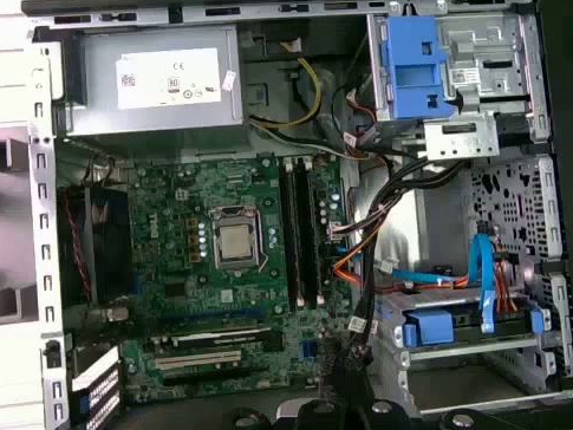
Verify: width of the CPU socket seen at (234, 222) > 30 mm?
Yes
